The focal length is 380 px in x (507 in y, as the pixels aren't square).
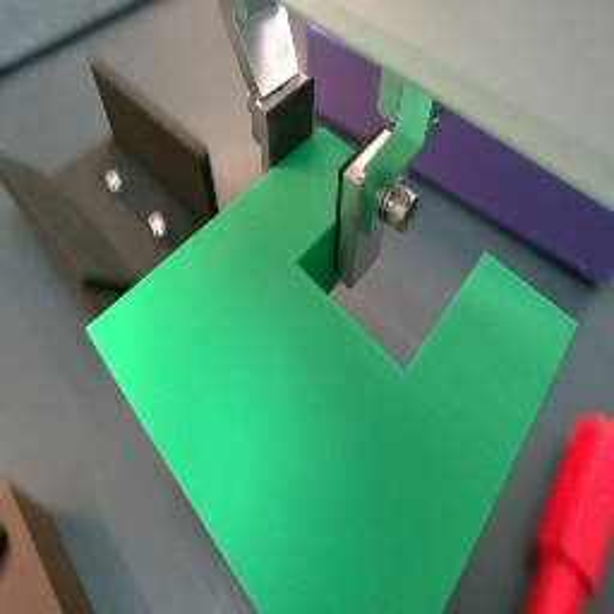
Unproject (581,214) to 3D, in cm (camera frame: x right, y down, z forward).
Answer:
(15.9, -3.9, 21.0)

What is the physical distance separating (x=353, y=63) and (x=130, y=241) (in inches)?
6.94

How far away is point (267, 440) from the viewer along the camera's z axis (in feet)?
0.323

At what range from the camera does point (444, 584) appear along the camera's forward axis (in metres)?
0.084

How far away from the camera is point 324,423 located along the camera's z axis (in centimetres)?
10.0

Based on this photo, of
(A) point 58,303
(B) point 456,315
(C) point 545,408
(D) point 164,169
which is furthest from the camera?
(D) point 164,169

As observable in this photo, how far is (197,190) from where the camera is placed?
0.751 feet

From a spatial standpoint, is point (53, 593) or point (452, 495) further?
point (53, 593)

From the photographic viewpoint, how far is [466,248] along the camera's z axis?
0.795 ft

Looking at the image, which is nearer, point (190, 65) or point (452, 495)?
point (452, 495)

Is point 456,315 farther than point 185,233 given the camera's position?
No

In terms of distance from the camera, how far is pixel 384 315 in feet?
0.715

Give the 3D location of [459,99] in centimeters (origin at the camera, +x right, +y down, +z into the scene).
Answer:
(2.9, -2.8, 6.7)

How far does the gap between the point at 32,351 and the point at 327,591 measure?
0.658 ft

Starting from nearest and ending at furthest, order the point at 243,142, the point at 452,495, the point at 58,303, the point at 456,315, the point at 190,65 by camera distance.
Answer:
the point at 452,495 < the point at 456,315 < the point at 58,303 < the point at 243,142 < the point at 190,65

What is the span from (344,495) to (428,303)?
150mm

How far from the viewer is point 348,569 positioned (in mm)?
85

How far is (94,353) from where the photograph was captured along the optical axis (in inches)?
8.12

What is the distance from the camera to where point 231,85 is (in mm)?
334

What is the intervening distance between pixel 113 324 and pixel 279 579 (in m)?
0.074

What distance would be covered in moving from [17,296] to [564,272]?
338mm

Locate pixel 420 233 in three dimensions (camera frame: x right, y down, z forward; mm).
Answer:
(80, -36, 248)

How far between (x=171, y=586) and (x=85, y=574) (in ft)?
0.123
